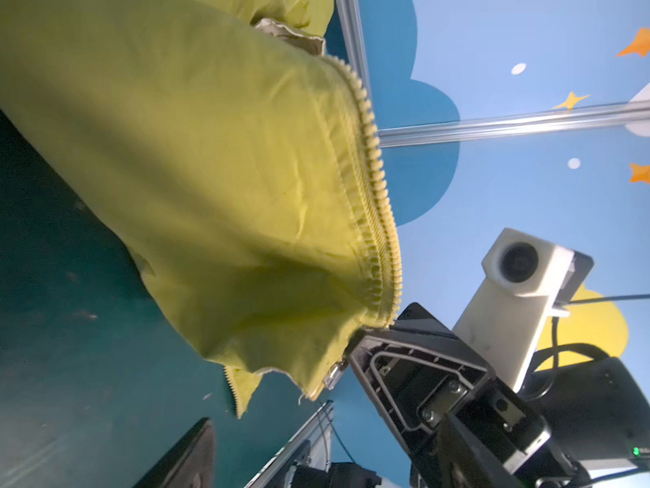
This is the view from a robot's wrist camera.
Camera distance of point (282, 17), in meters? 0.268
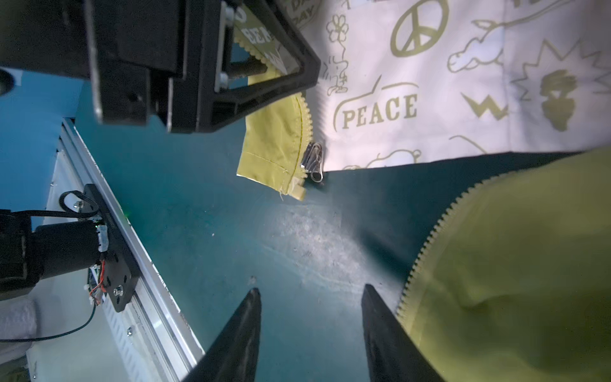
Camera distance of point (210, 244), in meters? 0.209
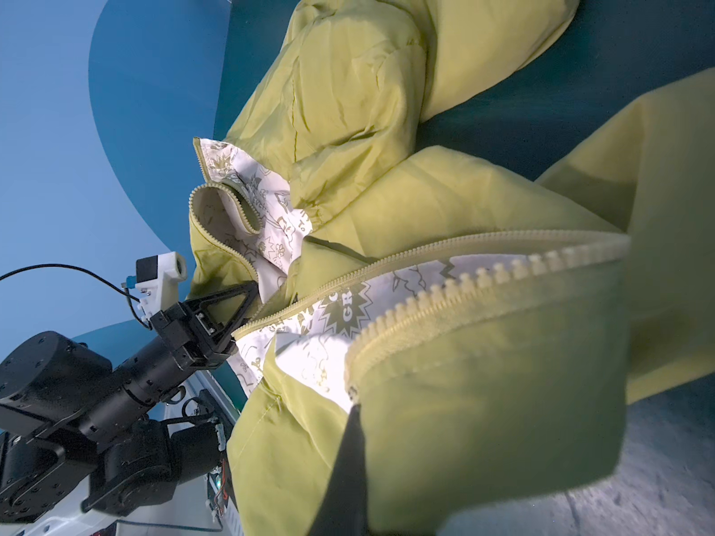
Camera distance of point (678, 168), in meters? 0.108
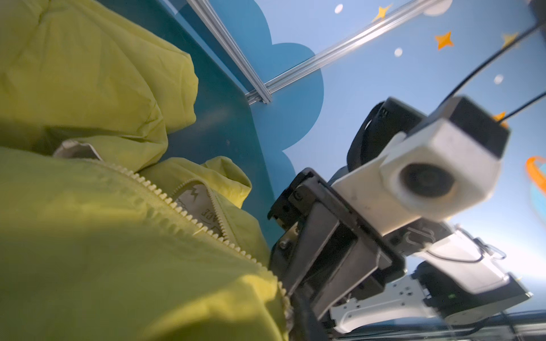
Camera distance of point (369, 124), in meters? 0.184
